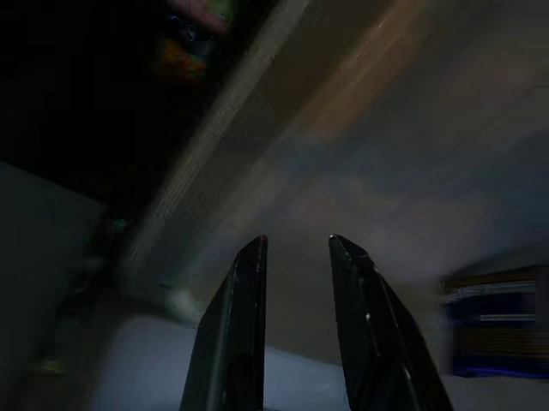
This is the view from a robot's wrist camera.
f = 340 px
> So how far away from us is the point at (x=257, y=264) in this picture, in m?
0.089 m.
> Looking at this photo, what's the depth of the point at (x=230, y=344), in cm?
6.8 cm.
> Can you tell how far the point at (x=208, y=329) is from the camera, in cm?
7.6 cm.
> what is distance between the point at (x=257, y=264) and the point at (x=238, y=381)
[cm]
3.2 cm.
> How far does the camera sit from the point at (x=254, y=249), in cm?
9.8 cm.
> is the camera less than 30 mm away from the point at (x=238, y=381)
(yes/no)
No.
